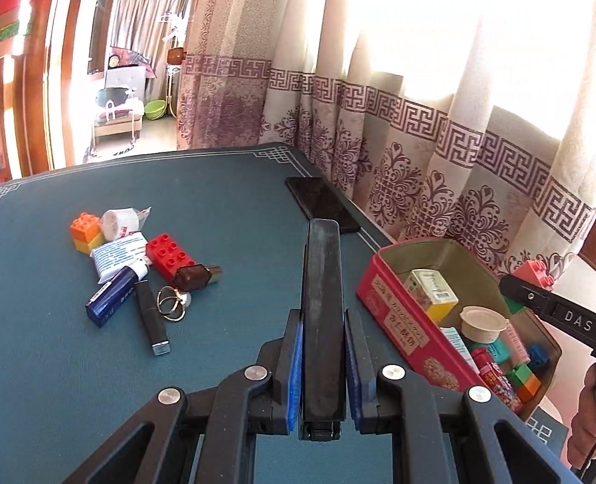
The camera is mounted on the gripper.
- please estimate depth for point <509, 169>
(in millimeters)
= 275
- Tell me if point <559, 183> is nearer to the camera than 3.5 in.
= no
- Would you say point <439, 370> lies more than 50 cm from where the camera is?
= no
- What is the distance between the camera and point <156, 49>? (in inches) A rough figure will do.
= 134
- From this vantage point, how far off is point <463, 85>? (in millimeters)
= 249
